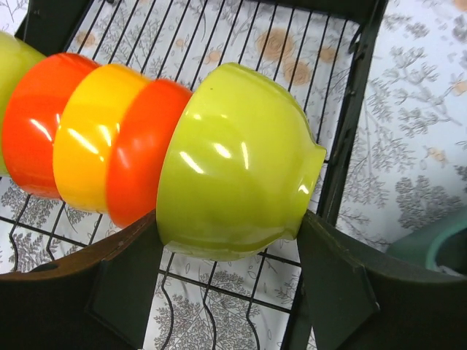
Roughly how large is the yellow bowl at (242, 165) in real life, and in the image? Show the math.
Actual size ≈ 9.1 cm
Edge pixels: (208, 258), (272, 81)
Apparent size = √((272 - 208)² + (258 - 81)²) = 188 px
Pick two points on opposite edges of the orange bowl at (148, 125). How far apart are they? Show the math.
Actual size ≈ 9.7 cm
Edge pixels: (118, 225), (165, 79)
Apparent size = √((165 - 118)² + (225 - 79)²) = 153 px
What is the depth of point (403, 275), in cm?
6.4
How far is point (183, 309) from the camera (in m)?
0.244
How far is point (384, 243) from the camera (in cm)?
24.9
